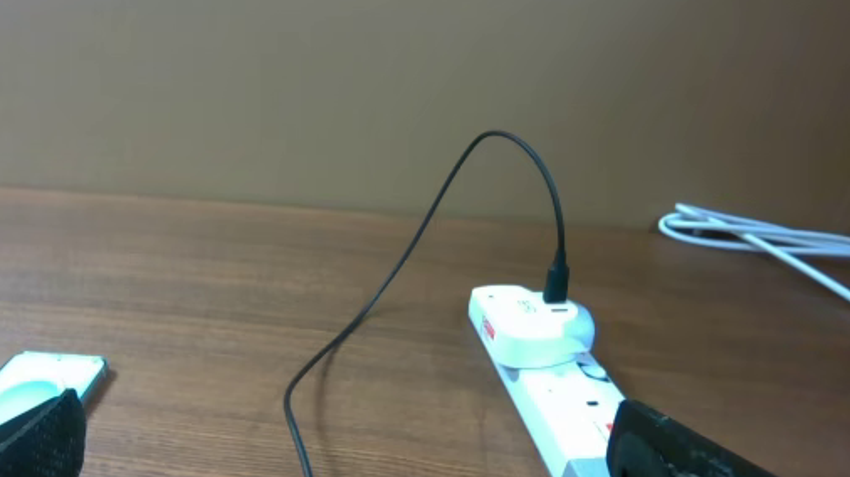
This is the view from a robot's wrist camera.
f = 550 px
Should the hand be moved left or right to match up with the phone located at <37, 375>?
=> left
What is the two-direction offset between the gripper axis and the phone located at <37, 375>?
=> left 20.7 centimeters, then down 16.8 centimeters
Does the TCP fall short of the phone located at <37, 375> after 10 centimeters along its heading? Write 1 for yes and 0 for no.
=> 1
